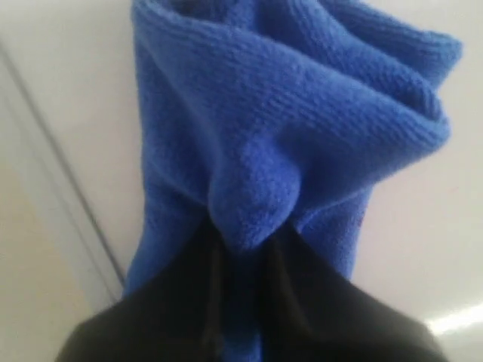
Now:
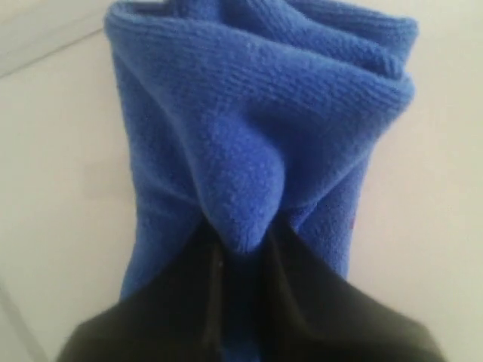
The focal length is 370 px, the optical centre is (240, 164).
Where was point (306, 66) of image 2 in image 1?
moved
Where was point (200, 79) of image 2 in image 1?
moved
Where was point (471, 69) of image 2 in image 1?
out of view
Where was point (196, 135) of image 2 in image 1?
moved
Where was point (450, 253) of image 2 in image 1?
out of view
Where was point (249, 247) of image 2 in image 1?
moved
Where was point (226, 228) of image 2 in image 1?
moved
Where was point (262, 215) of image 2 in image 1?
moved
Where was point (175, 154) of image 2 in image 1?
moved
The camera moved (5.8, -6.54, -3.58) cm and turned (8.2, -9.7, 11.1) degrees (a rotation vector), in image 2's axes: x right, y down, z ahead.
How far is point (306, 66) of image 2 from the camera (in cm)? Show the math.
Match in image 1: it moved, so can't triangulate
Estimated depth ≈ 9.3 cm
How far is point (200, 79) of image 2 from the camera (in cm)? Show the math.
Match in image 1: it moved, so can't triangulate
Estimated depth ≈ 9.2 cm
